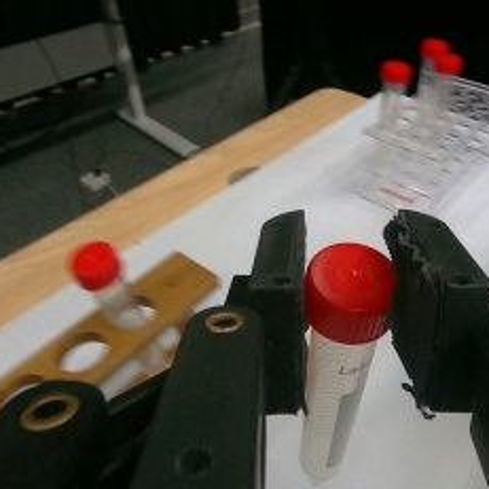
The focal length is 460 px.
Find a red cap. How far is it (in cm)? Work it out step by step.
Location: (348, 282)
Endpoints: (339, 342), (356, 244)
Span in the image = sqrt((356 - 339)^2 + (342 - 244)^2) = 99 px
Actual span: about 2.0 cm
Distance from the camera = focal length * actual span / span in the image = 460 * 2.0 / 99 = 9.3 cm
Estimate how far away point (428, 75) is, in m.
0.42
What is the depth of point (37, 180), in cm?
153.8
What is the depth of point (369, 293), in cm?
8.7
